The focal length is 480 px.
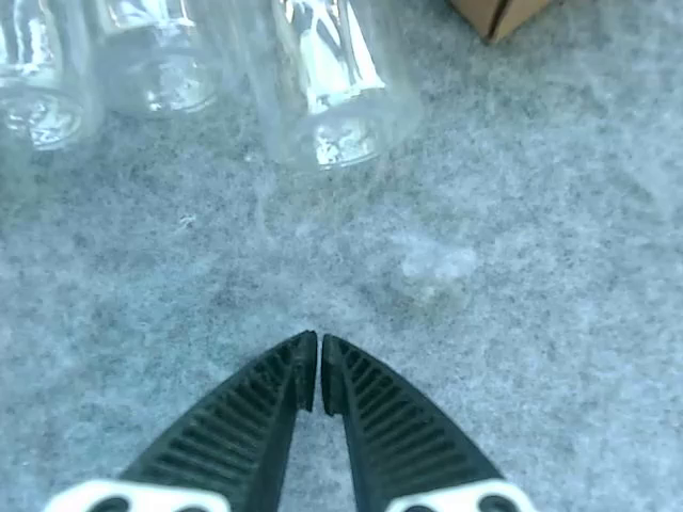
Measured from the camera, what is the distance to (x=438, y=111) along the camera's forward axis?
144 mm

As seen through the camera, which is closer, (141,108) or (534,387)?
(534,387)

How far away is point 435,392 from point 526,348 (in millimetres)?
27

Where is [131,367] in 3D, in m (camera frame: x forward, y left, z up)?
(0.138, 0.063, -0.032)

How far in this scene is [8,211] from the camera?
0.147m

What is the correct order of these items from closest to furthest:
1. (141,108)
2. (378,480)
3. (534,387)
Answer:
1. (378,480)
2. (534,387)
3. (141,108)

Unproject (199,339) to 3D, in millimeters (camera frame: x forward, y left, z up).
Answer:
(138, 44, -24)

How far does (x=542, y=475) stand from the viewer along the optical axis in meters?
0.126

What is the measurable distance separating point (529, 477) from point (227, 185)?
4.60 inches

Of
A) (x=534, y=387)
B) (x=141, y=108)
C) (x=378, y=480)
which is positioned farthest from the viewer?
(x=141, y=108)

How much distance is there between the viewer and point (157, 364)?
5.42 inches

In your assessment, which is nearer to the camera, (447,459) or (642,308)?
(447,459)

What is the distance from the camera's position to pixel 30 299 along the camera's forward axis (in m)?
0.143

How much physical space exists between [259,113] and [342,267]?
0.054 meters

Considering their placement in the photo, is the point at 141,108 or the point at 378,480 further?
the point at 141,108

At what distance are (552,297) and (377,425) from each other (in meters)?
0.067

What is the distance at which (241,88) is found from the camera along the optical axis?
149 mm

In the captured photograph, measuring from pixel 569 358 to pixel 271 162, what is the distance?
10.1 cm

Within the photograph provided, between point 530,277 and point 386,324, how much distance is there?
4.2 cm

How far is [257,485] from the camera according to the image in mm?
81

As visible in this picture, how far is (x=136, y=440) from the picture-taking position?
13.5cm

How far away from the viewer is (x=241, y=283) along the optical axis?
0.140 metres

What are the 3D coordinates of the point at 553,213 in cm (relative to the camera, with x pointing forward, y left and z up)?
(13.7, -5.7, 1.2)
